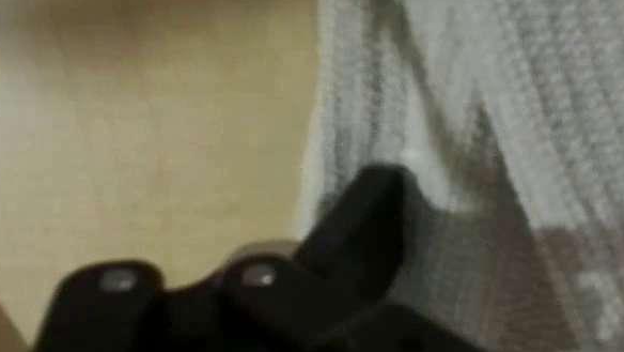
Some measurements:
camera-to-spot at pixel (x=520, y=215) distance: 14.3 cm
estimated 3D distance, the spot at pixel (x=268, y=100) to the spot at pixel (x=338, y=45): 2.1 cm
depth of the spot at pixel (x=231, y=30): 15.2 cm
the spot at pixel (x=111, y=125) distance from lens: 16.0 cm
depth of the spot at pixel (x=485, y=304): 15.0 cm
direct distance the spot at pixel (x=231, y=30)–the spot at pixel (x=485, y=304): 7.2 cm
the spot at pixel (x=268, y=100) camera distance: 15.5 cm
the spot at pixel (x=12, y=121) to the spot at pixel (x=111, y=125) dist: 1.9 cm
